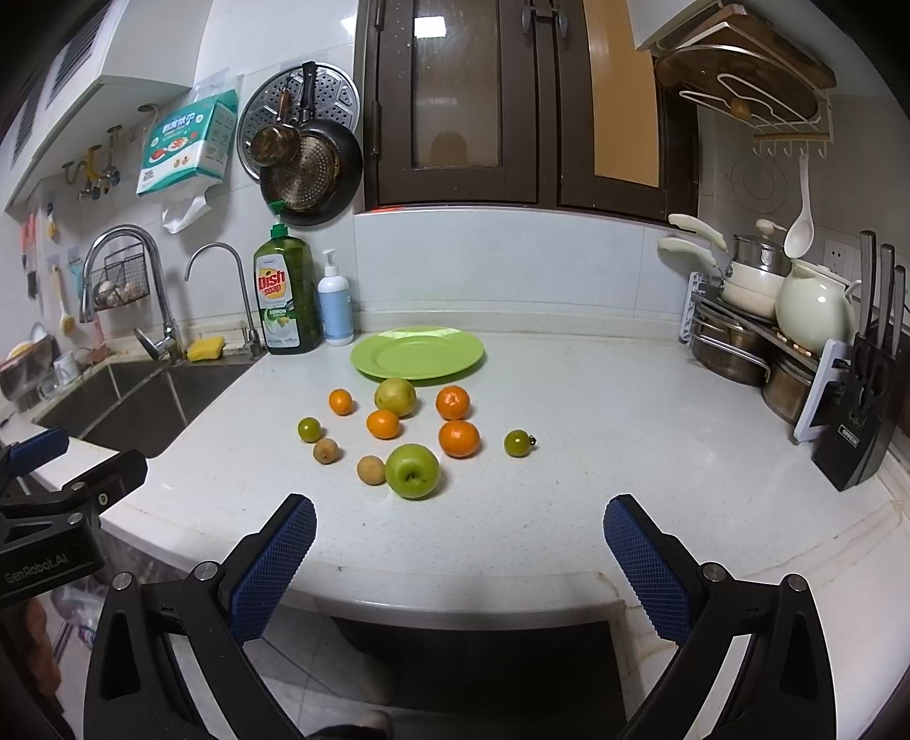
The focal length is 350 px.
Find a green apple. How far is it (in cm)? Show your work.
Pixel: (413, 471)
Opposite edges: (392, 451), (433, 492)
Span in pixels = sqrt((433 - 392)^2 + (492 - 451)^2) = 58 px
Actual span ≈ 5.1 cm
Distance = focal length * actual span / span in pixels = 350 * 5.1 / 58 = 30.8 cm
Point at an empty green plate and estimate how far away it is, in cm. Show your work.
Pixel: (418, 353)
Opposite edges: (352, 351), (484, 356)
Span in pixels = sqrt((484 - 352)^2 + (356 - 351)^2) = 132 px
Actual span ≈ 22.6 cm
Distance = focal length * actual span / span in pixels = 350 * 22.6 / 132 = 59.9 cm
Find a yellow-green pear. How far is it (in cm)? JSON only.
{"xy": [394, 397], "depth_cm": 41.4}
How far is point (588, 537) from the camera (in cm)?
27.1
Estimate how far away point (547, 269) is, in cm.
66.0
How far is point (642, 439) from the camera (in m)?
0.391
